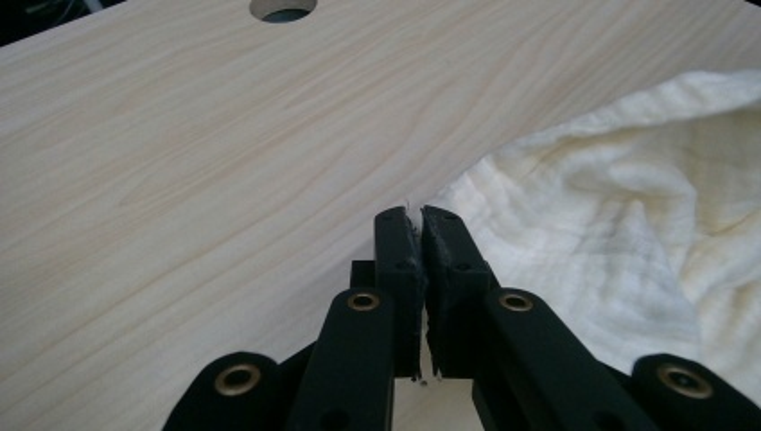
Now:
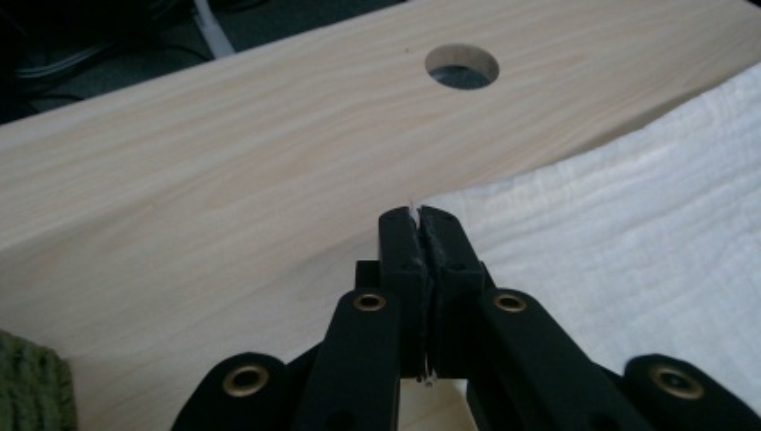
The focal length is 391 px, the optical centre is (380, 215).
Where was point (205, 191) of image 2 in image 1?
[33, 138]
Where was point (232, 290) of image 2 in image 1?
[57, 210]
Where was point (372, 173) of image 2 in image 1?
[193, 100]
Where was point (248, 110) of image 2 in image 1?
[78, 67]
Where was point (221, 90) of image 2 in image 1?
[52, 54]
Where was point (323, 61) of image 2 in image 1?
[154, 18]
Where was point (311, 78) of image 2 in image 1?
[141, 33]
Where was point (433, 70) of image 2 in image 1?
[265, 15]
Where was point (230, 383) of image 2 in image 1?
on the gripper
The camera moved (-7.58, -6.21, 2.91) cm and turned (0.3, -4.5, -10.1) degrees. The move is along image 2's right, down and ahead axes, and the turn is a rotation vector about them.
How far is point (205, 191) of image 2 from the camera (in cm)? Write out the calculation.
Same point in image 1: (33, 138)
Lens distortion: small
With the camera's turn undone = (33, 138) rotated by (-0.3, 4.5, 10.1) degrees = (102, 91)
Disparity in x = 102 - 205 = -103 px
Pixels from centre = 102 - 380 = -278 px
Depth = (focal length * move right - pixels from centre * move ahead) / disparity = (391 * (-7.58) - (-278) * 2.91) / (-103) = (-2963.78 - (-808.98)) / (-103) = -2154.8 / (-103) = 20.9 cm
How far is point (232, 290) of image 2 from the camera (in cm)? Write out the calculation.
Same point in image 1: (57, 210)
Lens distortion: small
With the camera's turn undone = (57, 210) rotated by (-0.3, 4.5, 10.1) degrees = (111, 162)
Disparity in y = 162 - 290 = -128 px
Pixels from centre = 162 - 215 = -53 px
Depth = (focal length * move down - pixels from centre * move ahead) / disparity = (391 * (-6.21) - (-53) * 2.91) / (-128) = (-2428.11 - (-154.23)) / (-128) = -2273.88 / (-128) = 17.8 cm
